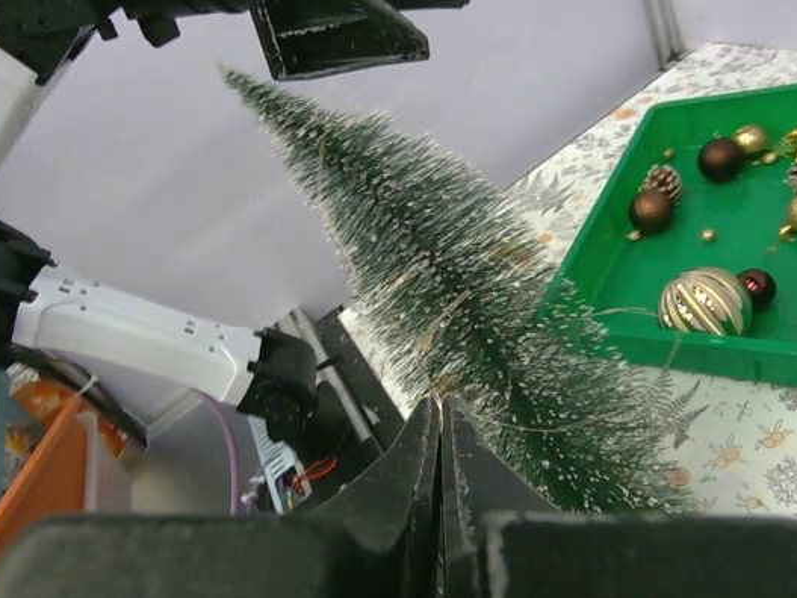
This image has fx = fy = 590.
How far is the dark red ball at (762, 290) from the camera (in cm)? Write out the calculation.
True size ≈ 3.3 cm
Edge pixels: (752, 270), (769, 304)
Apparent size = √((769 − 752)² + (304 − 270)²) = 38 px
Distance from the camera = focal length × true size ÷ apparent size = 590 × 3.3 ÷ 38 = 51.2 cm
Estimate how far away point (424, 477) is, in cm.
9.4
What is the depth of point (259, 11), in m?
0.300
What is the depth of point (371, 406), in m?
0.696
